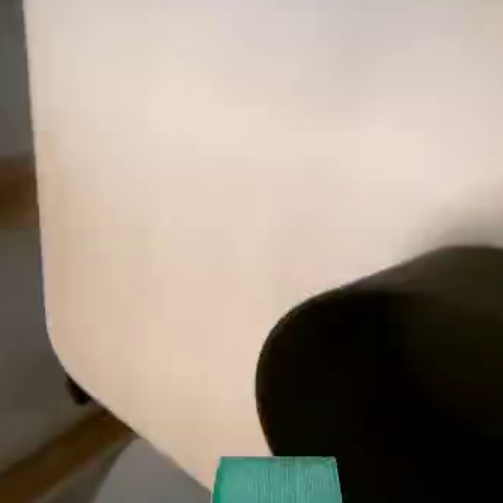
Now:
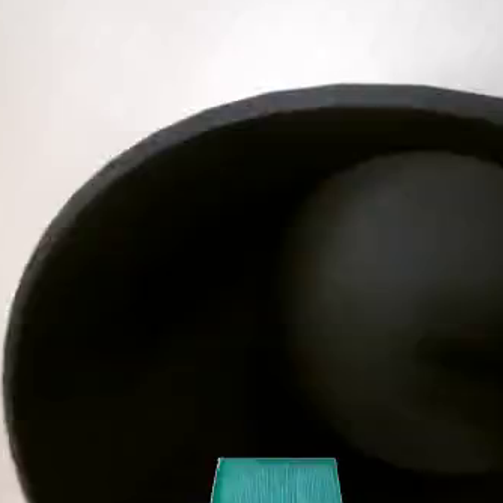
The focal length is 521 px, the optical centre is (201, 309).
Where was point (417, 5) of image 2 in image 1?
[390, 167]
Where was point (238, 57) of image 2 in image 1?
[304, 210]
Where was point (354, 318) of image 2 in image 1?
[421, 341]
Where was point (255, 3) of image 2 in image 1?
[304, 183]
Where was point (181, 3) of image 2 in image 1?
[266, 190]
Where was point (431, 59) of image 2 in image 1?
[408, 191]
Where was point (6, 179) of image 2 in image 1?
[192, 298]
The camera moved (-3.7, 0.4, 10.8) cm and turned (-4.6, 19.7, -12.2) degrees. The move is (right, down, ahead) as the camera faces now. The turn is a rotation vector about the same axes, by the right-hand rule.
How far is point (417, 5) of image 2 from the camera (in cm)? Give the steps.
In image 1: (390, 167)
Lens distortion: small
With the camera's turn undone = (390, 167) rotated by (4.6, -19.7, 12.2) degrees = (235, 156)
Disparity in x = 235 - 417 = -182 px
Pixels from centre = 235 - 201 = 34 px
Depth = (focal length × move right - pixels from centre × move ahead) / disparity = (521 × (-3.7) - 34 × 10.8) / (-182) = (-1927.7 - 367.2) / (-182) = -2294.9 / (-182) = 12.6 cm
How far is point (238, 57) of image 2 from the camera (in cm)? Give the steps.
In image 1: (304, 210)
Lens distortion: small
With the camera's turn undone = (304, 210) rotated by (4.6, -19.7, 12.2) degrees = (148, 173)
Disparity in y = 173 - 57 = 116 px
Pixels from centre = 173 - 309 = -136 px
Depth = (focal length × move down - pixels from centre × move ahead) / disparity = (521 × 0.4 - (-136) × 10.8) / 116 = (208.4 - (-1468.8)) / 116 = 1677.2 / 116 = 14.5 cm
